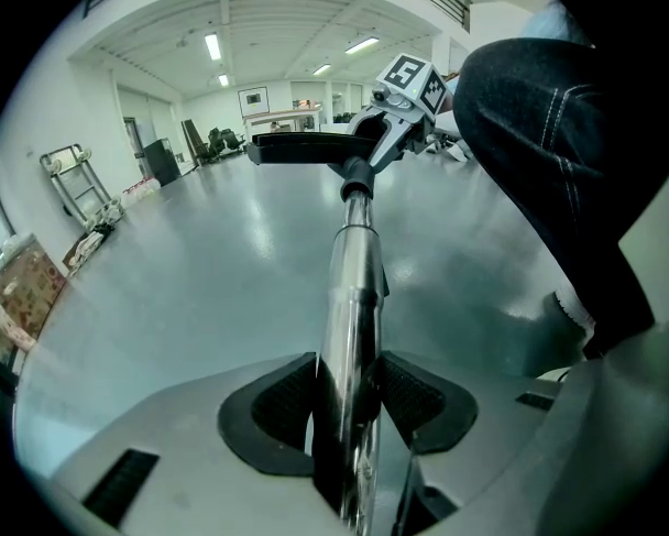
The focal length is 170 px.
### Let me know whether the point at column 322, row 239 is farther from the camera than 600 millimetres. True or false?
false

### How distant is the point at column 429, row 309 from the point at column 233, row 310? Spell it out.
two hundred eighty millimetres

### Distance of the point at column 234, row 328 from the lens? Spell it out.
two hundred three millimetres

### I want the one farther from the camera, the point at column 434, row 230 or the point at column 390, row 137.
the point at column 434, row 230

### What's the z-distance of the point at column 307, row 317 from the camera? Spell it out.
two hundred nine millimetres

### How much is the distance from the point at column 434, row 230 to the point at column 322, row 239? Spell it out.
two hundred forty-three millimetres

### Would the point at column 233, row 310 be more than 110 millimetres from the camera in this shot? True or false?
true

